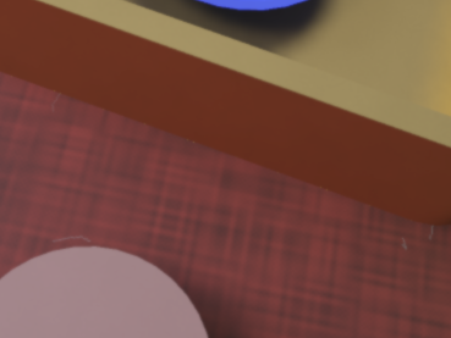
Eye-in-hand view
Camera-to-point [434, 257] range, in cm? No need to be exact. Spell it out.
twenty centimetres

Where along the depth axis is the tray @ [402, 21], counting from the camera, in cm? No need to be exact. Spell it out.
twenty-two centimetres

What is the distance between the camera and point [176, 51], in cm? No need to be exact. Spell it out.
sixteen centimetres

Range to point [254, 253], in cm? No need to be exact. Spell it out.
nineteen centimetres

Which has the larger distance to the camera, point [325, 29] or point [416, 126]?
point [325, 29]

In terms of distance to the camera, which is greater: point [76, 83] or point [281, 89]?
point [76, 83]

